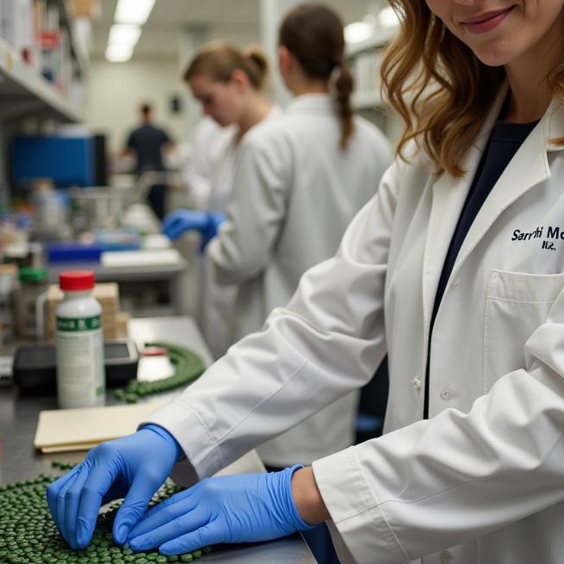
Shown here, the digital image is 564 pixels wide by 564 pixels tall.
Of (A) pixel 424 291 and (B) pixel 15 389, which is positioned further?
(B) pixel 15 389

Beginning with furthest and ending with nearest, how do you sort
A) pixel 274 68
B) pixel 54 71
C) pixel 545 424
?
pixel 274 68 > pixel 54 71 > pixel 545 424

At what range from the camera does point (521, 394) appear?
2.85ft

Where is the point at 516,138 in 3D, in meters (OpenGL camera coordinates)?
(0.32, 0.20, -1.15)

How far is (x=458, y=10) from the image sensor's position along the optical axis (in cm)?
104

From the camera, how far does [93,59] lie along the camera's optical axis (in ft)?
48.4

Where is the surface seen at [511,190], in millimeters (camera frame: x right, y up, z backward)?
(285, 113, -1033)

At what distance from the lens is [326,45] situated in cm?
251

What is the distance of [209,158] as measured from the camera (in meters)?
6.28

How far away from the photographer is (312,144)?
8.02ft

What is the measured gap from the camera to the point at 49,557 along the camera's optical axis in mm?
939

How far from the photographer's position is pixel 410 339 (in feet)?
3.75

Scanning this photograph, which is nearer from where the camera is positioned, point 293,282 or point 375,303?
point 375,303

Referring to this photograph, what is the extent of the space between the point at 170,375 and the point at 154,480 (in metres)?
0.66

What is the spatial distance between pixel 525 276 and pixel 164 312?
241cm

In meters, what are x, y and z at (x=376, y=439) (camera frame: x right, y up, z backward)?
(0.11, -0.17, -0.95)

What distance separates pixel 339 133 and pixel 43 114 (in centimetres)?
258

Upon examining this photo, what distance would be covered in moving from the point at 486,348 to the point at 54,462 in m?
0.63

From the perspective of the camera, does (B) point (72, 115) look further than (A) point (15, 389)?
Yes

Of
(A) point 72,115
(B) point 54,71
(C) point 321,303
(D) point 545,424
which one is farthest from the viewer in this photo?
(A) point 72,115

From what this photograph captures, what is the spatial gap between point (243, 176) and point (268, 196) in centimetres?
9

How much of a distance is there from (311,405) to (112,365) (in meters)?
0.52

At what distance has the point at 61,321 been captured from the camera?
1.45 m
